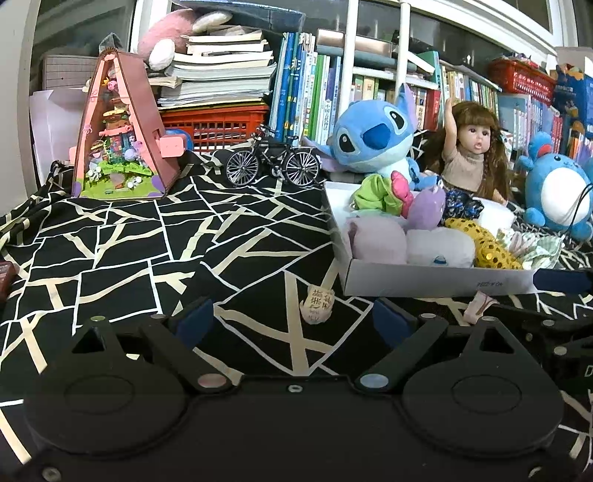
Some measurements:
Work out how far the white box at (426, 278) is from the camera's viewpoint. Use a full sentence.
The estimated depth of the white box at (426, 278) from the camera is 0.214 meters.

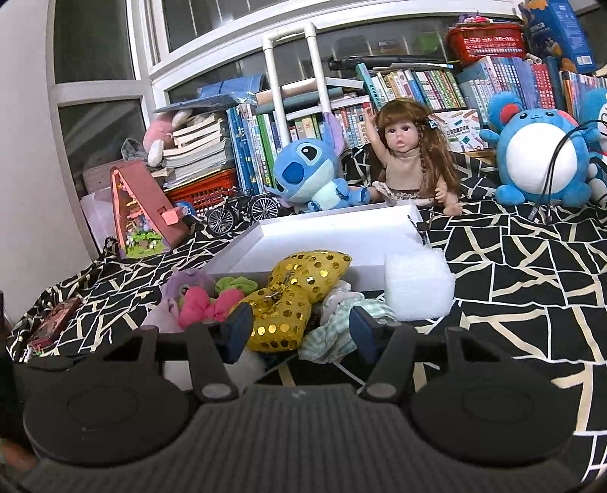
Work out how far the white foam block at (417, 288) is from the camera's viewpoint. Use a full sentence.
The estimated depth of the white foam block at (417, 288) from the camera is 0.231 meters.

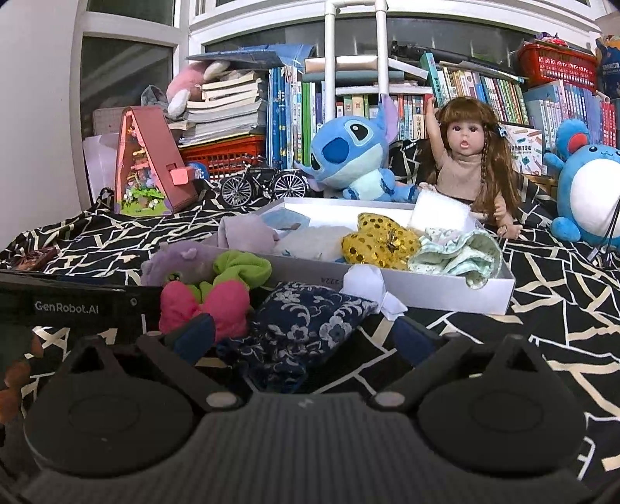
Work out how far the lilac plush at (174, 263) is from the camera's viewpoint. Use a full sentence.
The estimated depth of the lilac plush at (174, 263) from the camera is 0.216 meters.

